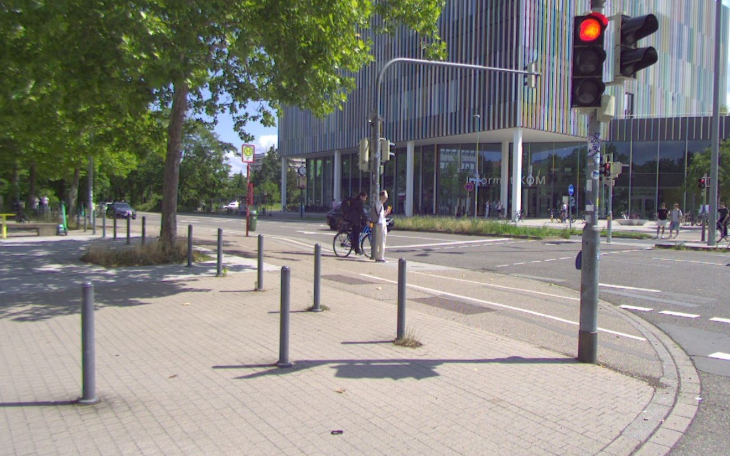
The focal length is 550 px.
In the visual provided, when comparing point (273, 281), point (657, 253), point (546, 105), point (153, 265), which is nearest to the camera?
point (273, 281)

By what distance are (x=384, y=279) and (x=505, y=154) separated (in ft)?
167

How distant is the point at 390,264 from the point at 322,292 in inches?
213

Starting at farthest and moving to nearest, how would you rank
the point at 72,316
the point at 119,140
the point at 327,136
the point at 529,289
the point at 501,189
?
the point at 327,136, the point at 501,189, the point at 119,140, the point at 529,289, the point at 72,316

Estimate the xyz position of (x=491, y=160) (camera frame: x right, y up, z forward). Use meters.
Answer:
(13.86, 7.09, 60.20)

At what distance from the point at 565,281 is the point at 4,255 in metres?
12.1

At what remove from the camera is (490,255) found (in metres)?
16.6

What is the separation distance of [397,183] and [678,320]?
61704 millimetres

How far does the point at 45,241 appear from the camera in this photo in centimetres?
1596

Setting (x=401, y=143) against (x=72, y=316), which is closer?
(x=72, y=316)

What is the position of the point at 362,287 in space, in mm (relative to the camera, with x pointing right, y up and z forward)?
(-31, -928, 8958)

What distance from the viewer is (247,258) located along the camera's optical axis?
40.4ft

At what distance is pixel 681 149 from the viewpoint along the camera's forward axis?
5415 centimetres

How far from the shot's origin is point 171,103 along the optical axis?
12489 mm

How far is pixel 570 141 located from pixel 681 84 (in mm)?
19433

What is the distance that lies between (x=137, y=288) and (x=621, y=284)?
8886 millimetres

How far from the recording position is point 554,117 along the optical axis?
5073 centimetres

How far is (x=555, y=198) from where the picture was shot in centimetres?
5823

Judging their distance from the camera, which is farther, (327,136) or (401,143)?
(327,136)

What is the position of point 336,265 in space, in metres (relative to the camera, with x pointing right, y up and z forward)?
(-0.64, -0.81, 12.16)

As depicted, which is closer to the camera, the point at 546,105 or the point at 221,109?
the point at 221,109

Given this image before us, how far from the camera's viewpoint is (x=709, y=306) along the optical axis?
8.46m

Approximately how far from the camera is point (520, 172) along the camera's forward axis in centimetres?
4842
